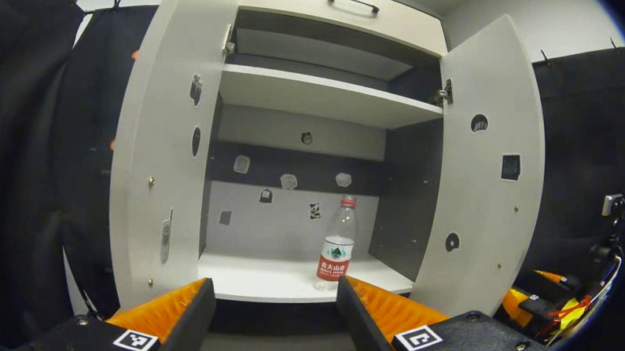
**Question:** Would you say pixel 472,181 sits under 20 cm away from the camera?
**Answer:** no

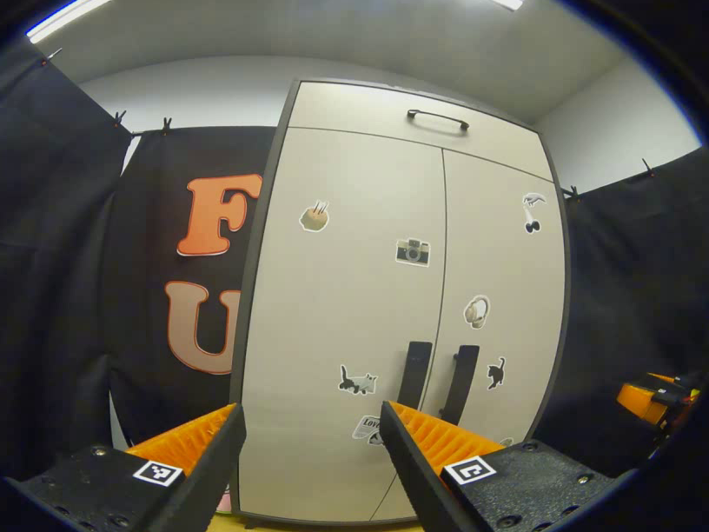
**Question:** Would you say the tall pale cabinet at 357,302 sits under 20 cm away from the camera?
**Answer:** no

